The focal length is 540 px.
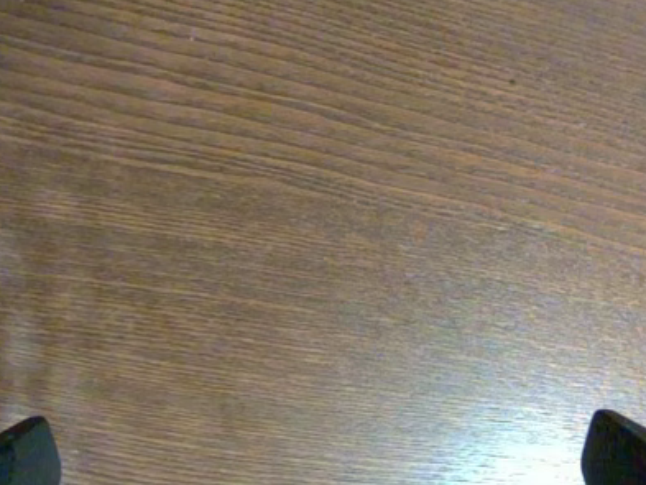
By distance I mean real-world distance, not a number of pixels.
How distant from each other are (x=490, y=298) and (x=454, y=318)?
0.017 m

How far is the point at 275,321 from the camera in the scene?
8.03 inches

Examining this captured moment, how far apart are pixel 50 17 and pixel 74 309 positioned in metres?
0.101

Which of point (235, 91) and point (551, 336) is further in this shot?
point (551, 336)

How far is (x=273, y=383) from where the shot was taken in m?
0.206

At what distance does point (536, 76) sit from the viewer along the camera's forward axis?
21.4cm

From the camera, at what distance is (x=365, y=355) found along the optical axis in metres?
0.211

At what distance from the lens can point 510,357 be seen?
0.222m

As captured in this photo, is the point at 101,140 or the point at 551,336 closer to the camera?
the point at 101,140

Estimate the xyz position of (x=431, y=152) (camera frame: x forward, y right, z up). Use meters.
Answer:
(0.209, 0.042, 0.035)

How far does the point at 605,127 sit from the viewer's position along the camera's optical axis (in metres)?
0.221

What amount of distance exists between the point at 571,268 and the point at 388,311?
0.266ft

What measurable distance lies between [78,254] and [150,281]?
1.05 inches

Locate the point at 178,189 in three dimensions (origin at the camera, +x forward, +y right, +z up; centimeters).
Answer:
(19.4, -5.2, 1.9)

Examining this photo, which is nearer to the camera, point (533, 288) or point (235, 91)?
point (235, 91)

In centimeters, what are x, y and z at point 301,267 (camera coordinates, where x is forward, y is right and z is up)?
(20.4, -0.8, -0.9)

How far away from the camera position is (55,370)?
0.192 m

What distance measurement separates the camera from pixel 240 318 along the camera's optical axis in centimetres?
20.2

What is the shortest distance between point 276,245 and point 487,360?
0.100 m

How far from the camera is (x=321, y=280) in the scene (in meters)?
0.206

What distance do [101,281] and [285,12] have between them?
4.66 inches
